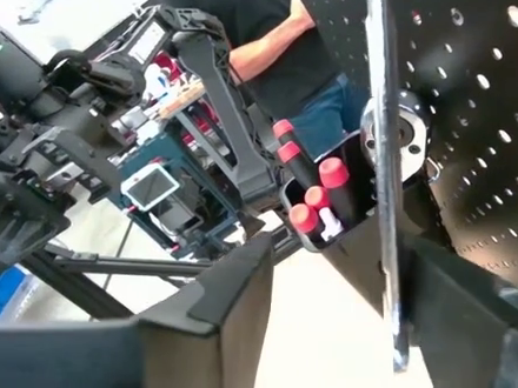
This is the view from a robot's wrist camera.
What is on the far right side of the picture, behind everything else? A black panel with holes
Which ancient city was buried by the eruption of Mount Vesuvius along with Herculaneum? Pompeii was buried along with Herculaneum in AD 79.
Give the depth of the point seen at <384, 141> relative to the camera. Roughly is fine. ~4 inches
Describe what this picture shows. A gripper's view of a cluttered workspace shows red-capped dark markers in a black holder beside a perforated black panel, with robotic equipment on the left and a person in a dark shirt and jeans in the background.
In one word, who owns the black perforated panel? Unknown; the photo can't show that.
